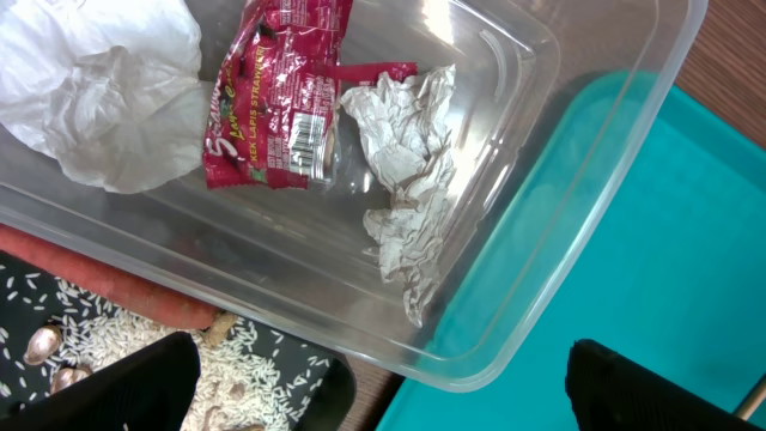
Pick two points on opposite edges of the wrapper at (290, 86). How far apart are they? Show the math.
Actual size: about 10.6 cm
Endpoints: (206, 182), (347, 22)
Size in the image = sqrt((347 - 206)^2 + (182 - 22)^2) = 213 px
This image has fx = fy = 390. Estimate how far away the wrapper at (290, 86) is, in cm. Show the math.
Distance = focal length * actual size / size in the image = 390 * 10.6 / 213 = 19.4 cm
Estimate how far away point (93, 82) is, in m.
0.153
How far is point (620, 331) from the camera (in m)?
0.285
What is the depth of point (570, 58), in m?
0.235
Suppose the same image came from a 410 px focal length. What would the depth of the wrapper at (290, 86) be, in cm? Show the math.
Distance = focal length * actual size / size in the image = 410 * 10.6 / 213 = 20.4 cm
